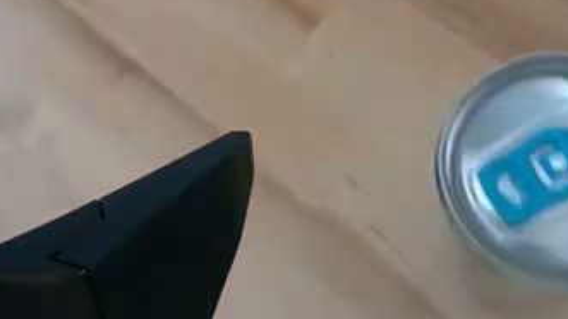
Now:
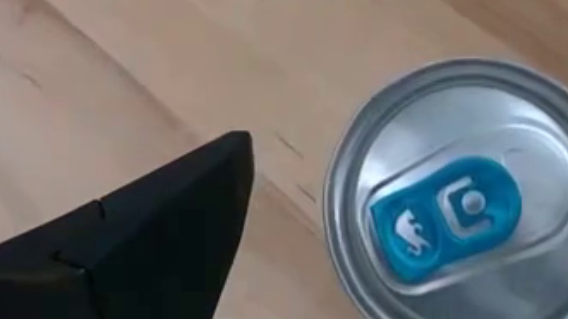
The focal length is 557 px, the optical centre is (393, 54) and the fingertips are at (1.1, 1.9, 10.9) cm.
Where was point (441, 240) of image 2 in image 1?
[535, 190]
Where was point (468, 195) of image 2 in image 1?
[553, 156]
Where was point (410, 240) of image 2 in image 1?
[510, 193]
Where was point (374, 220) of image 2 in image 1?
[479, 179]
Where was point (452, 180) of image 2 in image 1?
[540, 146]
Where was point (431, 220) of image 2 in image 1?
[525, 176]
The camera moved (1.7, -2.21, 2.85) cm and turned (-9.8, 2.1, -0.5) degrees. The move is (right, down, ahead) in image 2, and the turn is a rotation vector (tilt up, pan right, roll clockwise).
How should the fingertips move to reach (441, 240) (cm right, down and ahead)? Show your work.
Match in image 1: (535, 190)
Lens distortion: small
Corrected for the turn = (535, 190) rotated by (9.8, -2.1, 0.5) degrees = (509, 93)
Disparity in y = 93 - 240 = -147 px
Pixels from centre = 93 - 54 = 39 px
Depth = (focal length × move down - pixels from centre × move ahead) / disparity = (557 × (-2.21) - 39 × 2.85) / (-147) = (-1230.97 - 111.15) / (-147) = -1342.12 / (-147) = 9.1 cm
Right of the camera = (x - centre x) × depth / focal length = (441 - 393) × 9.1 / 557 = 0.8 cm
Down from the camera = (y - centre y) × depth / focal length = (240 - 54) × 9.1 / 557 = 3.0 cm
Offset = (right, down, depth) - fingertips = (0.8, 3.0, 9.1) - (1.1, 1.9, 10.9) = (-0.3, 1.1, -1.8) cm
Would the fingertips close on that exact spot? yes
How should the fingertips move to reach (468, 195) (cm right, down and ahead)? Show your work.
Match in image 1: (553, 156)
Lens distortion: small
Corrected for the turn = (553, 156) rotated by (9.8, -2.1, 0.5) degrees = (528, 60)
Disparity in y = 60 - 195 = -135 px
Pixels from centre = 60 - 54 = 6 px
Depth = (focal length × move down - pixels from centre × move ahead) / disparity = (557 × (-2.21) - 6 × 2.85) / (-135) = (-1230.97 - 17.1) / (-135) = -1248.07 / (-135) = 9.2 cm
Right of the camera = (x - centre x) × depth / focal length = (468 - 393) × 9.2 / 557 = 1.2 cm
Down from the camera = (y - centre y) × depth / focal length = (195 - 54) × 9.2 / 557 = 2.3 cm
Offset = (right, down, depth) - fingertips = (1.2, 2.3, 9.2) - (1.1, 1.9, 10.9) = (0.1, 0.4, -1.7) cm
Would the fingertips close on that exact spot? yes
